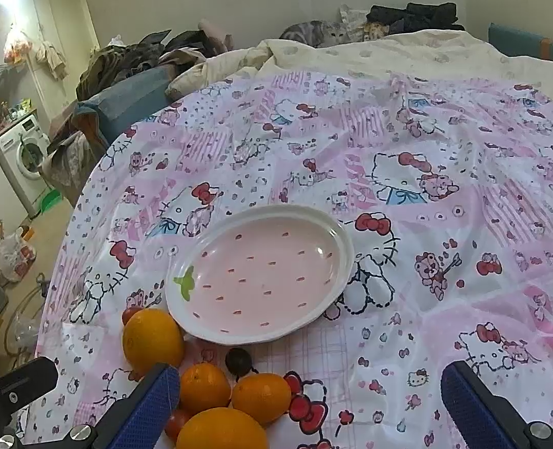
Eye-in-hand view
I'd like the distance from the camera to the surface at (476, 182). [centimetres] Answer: Approx. 34.2 centimetres.
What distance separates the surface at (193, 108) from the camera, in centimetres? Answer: Approx. 70.6 centimetres.
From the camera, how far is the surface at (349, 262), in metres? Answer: Approx. 0.292 metres.
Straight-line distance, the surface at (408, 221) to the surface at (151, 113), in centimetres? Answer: Approx. 70.8 centimetres.
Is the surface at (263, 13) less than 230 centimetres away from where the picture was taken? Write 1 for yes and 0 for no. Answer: 1
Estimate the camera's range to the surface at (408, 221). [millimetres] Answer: Approx. 332 millimetres.
